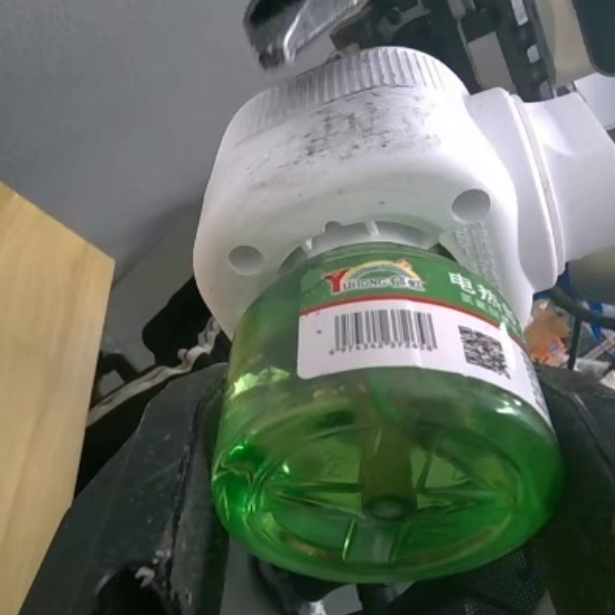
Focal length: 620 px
The real-world width of the green liquid bottle at [388, 453] is close to 36mm.
The z-distance from the camera to the green liquid bottle at [388, 453] is 69mm.
The distance of the green liquid bottle at [388, 453] from the white printed label at [363, 333] is about 14mm.
The distance between the lens and the white printed label at [363, 333] is 67mm.
